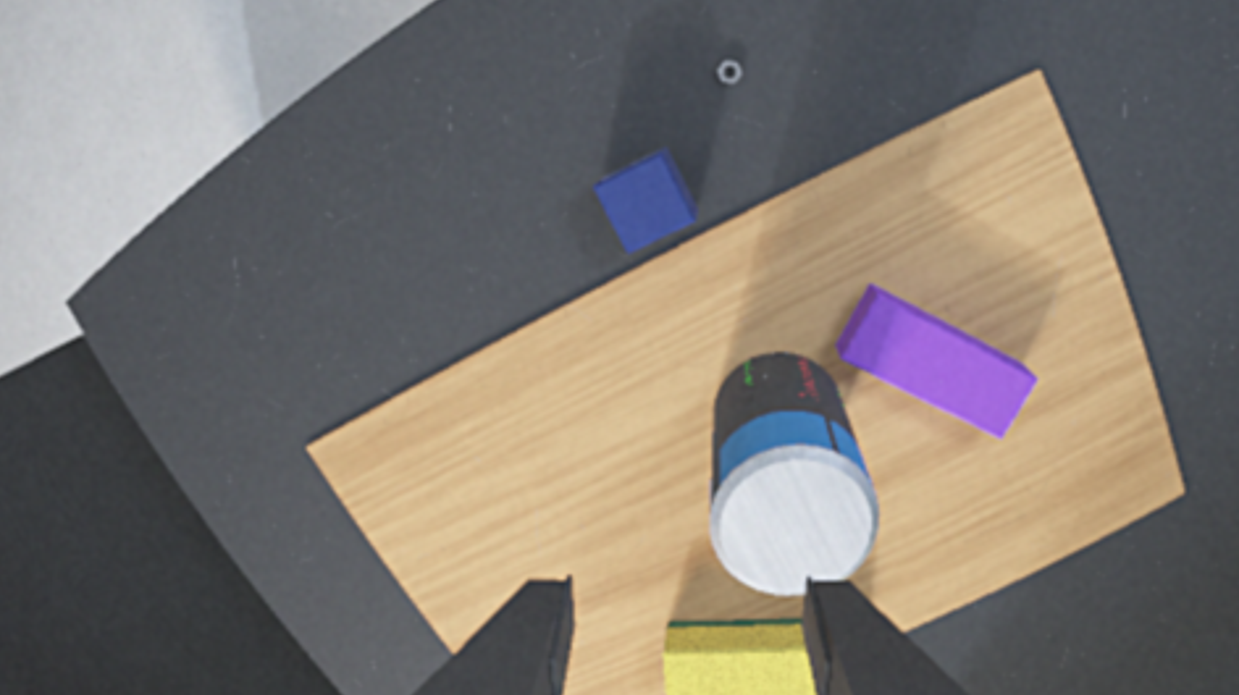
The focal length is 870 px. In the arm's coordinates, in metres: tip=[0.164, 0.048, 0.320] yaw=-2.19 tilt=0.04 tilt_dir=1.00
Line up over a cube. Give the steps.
Cube: at (647, 200)
Going straight down, the gripper lands at: (710, 245)
Error right in the picture ≈ -0.028 m
Error up in the picture ≈ 0.025 m
Picture right, in the arm's axes = (cos(yaw), sin(yaw)) = (cos(-2.19), sin(-2.19)) = (-0.580, -0.814)
Picture up, in the arm's axes = (-sin(yaw), cos(yaw)) = (0.814, -0.580)
Move = error right · picture right + error up · picture up = -0.028 · (-0.580, -0.814) + 0.025 · (0.814, -0.580) = (0.037, 0.008) m
Target = tip + move = (0.164, 0.048) + (0.037, 0.008) = (0.201, 0.056) m
Length of the move = √(0.037² + 0.008²) = 0.038 m
Lined up before moving (within 0.02 m)? 0.038 ≥ 0.02, so no
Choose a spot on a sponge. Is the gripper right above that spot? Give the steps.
Sponge: at (738, 677)
Going straight down, the gripper lands at: (710, 245)
Error right in the picture ≈ 0.021 m
Error up in the picture ≈ -0.233 m
Picture right, in the arm's axes = (cos(yaw), sin(yaw)) = (cos(-2.19), sin(-2.19)) = (-0.580, -0.814)
Picture up, in the arm's axes = (-sin(yaw), cos(yaw)) = (0.814, -0.580)
Move = error right · picture right + error up · picture up = 0.021 · (-0.580, -0.814) + (-0.233) · (0.814, -0.580) = (-0.202, 0.118) m
Target = tip + move = (0.164, 0.048) + (-0.202, 0.118) = (-0.038, 0.166) m
Length of the move = √((-0.202)² + 0.118²) = 0.234 m
Lined up (within 0.02 m)? 0.234 ≥ 0.02, so no
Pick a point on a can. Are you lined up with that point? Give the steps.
Can: at (788, 476)
Going straight down, the gripper lands at: (710, 245)
Error right in the picture ≈ 0.032 m
Error up in the picture ≈ -0.062 m
Picture right, in the arm's axes = (cos(yaw), sin(yaw)) = (cos(-2.19), sin(-2.19)) = (-0.580, -0.814)
Picture up, in the arm's axes = (-sin(yaw), cos(yaw)) = (0.814, -0.580)
Move = error right · picture right + error up · picture up = 0.032 · (-0.580, -0.814) + (-0.062) · (0.814, -0.580) = (-0.069, 0.010) m
Target = tip + move = (0.164, 0.048) + (-0.069, 0.010) = (0.095, 0.058) m
Length of the move = √((-0.069)² + 0.010²) = 0.070 m
Lined up (within 0.02 m)? 0.070 ≥ 0.02, so no
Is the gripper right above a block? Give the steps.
Block: at (935, 360)
Going straight down, the gripper lands at: (710, 245)
Error right in the picture ≈ 0.109 m
Error up in the picture ≈ -0.048 m
Picture right, in the arm's axes = (cos(yaw), sin(yaw)) = (cos(-2.19), sin(-2.19)) = (-0.580, -0.814)
Picture up, in the arm's axes = (-sin(yaw), cos(yaw)) = (0.814, -0.580)
Move = error right · picture right + error up · picture up = 0.109 · (-0.580, -0.814) + (-0.048) · (0.814, -0.580) = (-0.102, -0.061) m
Target = tip + move = (0.164, 0.048) + (-0.102, -0.061) = (0.062, -0.013) m
Length of the move = √((-0.102)² + (-0.061)²) = 0.119 m
Lined up (within 0.02 m)? 0.119 ≥ 0.02, so no
